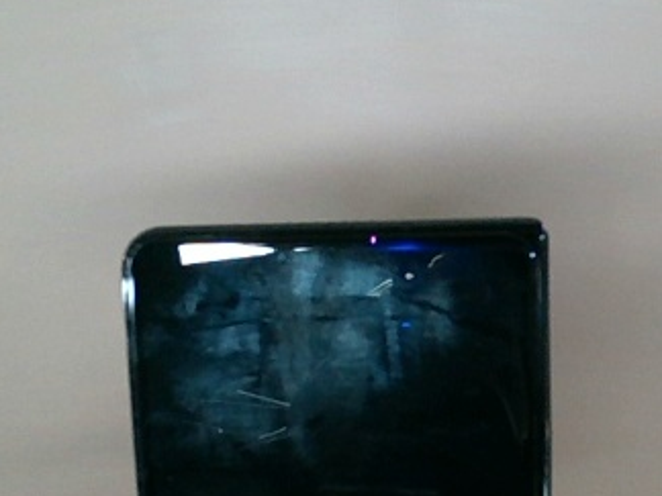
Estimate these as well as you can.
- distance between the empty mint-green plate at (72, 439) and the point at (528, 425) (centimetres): no empty mint-green plate in this image
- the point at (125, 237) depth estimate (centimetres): 29.7
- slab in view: YES
